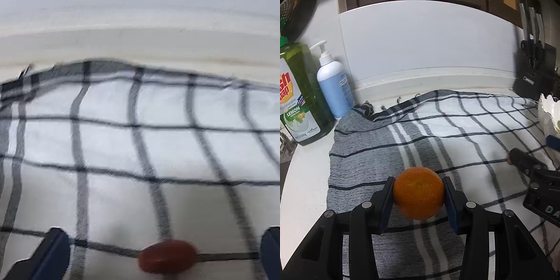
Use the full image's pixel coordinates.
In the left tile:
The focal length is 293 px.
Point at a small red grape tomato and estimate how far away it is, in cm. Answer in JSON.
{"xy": [167, 256], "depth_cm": 15.5}
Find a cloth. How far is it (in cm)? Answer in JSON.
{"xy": [160, 133], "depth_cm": 24.7}
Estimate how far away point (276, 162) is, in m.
0.231
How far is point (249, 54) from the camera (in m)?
0.345
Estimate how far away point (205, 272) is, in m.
0.163
